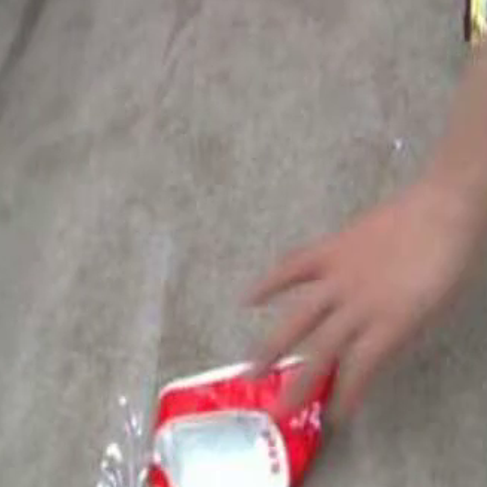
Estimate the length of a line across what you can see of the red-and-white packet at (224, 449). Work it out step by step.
Real size ≈ 11.9 cm
Opposite edges: (153, 440), (310, 460)
Size in the image = √((310 − 153)² + (460 − 440)²) = 158 px
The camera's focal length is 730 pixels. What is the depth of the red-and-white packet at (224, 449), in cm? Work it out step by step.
Depth = focal length × real size ÷ size in the image = 730 × 11.9 ÷ 158 = 55.0 cm
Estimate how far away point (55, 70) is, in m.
1.081
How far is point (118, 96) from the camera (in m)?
0.963
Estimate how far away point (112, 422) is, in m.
0.655
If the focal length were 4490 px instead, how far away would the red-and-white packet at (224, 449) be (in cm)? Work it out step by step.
Depth = focal length × real size ÷ size in the image = 4490 × 11.9 ÷ 158 = 338.2 cm
